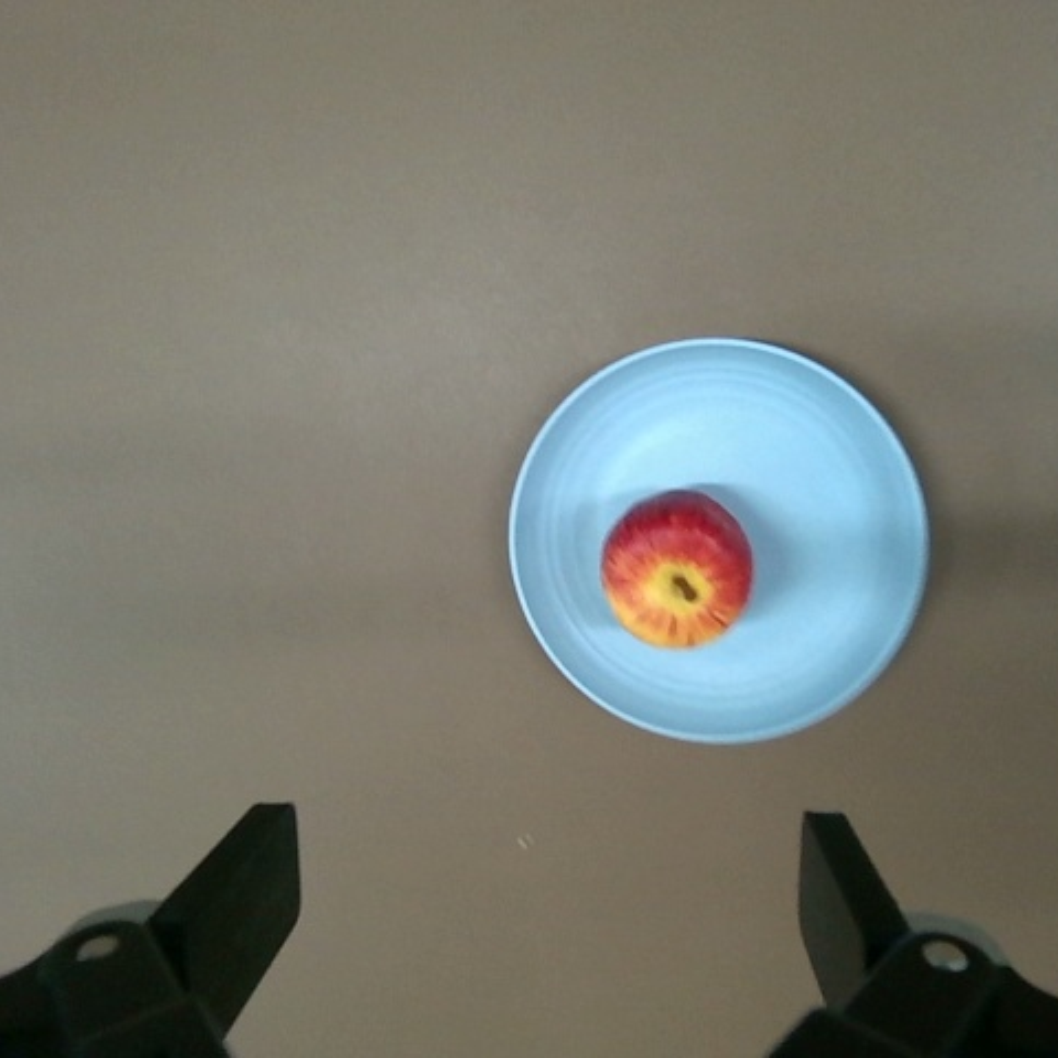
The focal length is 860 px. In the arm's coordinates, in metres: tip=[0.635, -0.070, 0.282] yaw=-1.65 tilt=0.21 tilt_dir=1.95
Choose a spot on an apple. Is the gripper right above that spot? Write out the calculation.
Apple: pixel (675, 569)
Going straight down, the gripper lands at: (674, 589)
Gap right in the image ≈ 0.001 m
Gap up in the image ≈ 0.009 m
Image right, in the arm's axes = (cos(yaw), sin(yaw)) = (cos(-1.65), sin(-1.65)) = (-0.079, -0.997)
Image up, in the arm's axes = (-sin(yaw), cos(yaw)) = (0.997, -0.079)
Move = gap right * image right + gap up * image up = 0.001 * (-0.079, -0.997) + 0.009 * (0.997, -0.079) = (0.009, -0.002) m
Goal = tip + move = (0.635, -0.070) + (0.009, -0.002) = (0.644, -0.072) m
Distance to move = sqrt(0.009^2 + (-0.002)^2) = 0.009 m
Lined up (within 0.02 m)? 0.009 < 0.02, so yes
